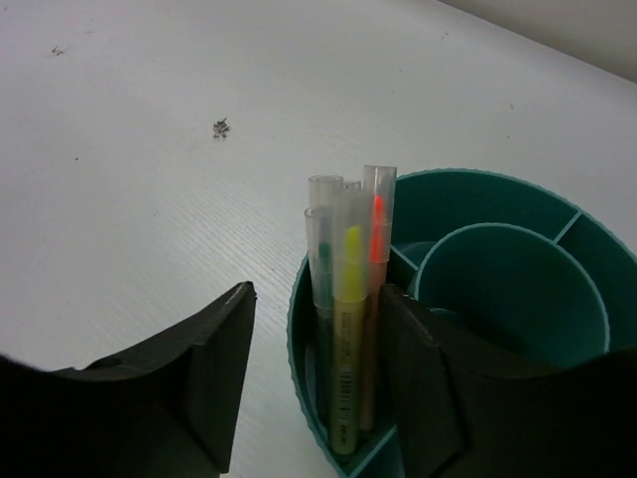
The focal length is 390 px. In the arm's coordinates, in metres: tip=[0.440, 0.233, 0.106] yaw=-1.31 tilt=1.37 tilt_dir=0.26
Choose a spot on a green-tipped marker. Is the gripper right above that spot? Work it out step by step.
Green-tipped marker: pixel (321, 264)
Spot straight below the gripper: (315, 292)
Gap right in the picture ≈ 0.003 m
Gap up in the picture ≈ 0.006 m
Picture right, in the arm's axes = (cos(yaw), sin(yaw)) = (cos(-1.31), sin(-1.31)) = (0.258, -0.966)
Picture up, in the arm's axes = (-sin(yaw), cos(yaw)) = (0.966, 0.258)
Move = gap right · picture right + gap up · picture up = 0.003 · (0.258, -0.966) + 0.006 · (0.966, 0.258) = (0.007, -0.001) m
New position = tip + move = (0.440, 0.233) + (0.007, -0.001) = (0.447, 0.232) m
Length of the move = √(0.007² + (-0.001)²) = 0.007 m
Lined up (within 0.02 m)? 0.007 < 0.02, so yes
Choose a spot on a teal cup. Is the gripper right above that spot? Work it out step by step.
Teal cup: pixel (518, 289)
Spot straight below the gripper: (315, 292)
Gap right in the picture ≈ 0.080 m
Gap up in the picture ≈ 0.001 m
Picture right, in the arm's axes = (cos(yaw), sin(yaw)) = (cos(-1.31), sin(-1.31)) = (0.258, -0.966)
Picture up, in the arm's axes = (-sin(yaw), cos(yaw)) = (0.966, 0.258)
Move = gap right · picture right + gap up · picture up = 0.080 · (0.258, -0.966) + 0.001 · (0.966, 0.258) = (0.022, -0.077) m
New position = tip + move = (0.440, 0.233) + (0.022, -0.077) = (0.462, 0.156) m
Length of the move = √(0.022² + (-0.077)²) = 0.080 m
Lined up (within 0.02 m)? 0.080 ≥ 0.02, so no
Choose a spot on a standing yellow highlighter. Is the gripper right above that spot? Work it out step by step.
Standing yellow highlighter: pixel (349, 289)
Spot straight below the gripper: (315, 292)
Gap right in the picture ≈ 0.012 m
Gap up in the picture ≈ -0.005 m
Picture right, in the arm's axes = (cos(yaw), sin(yaw)) = (cos(-1.31), sin(-1.31)) = (0.258, -0.966)
Picture up, in the arm's axes = (-sin(yaw), cos(yaw)) = (0.966, 0.258)
Move = gap right · picture right + gap up · picture up = 0.012 · (0.258, -0.966) + (-0.005) · (0.966, 0.258) = (-0.002, -0.013) m
New position = tip + move = (0.440, 0.233) + (-0.002, -0.013) = (0.438, 0.220) m
Length of the move = √((-0.002)² + (-0.013)²) = 0.013 m
Lined up (within 0.02 m)? 0.013 < 0.02, so yes
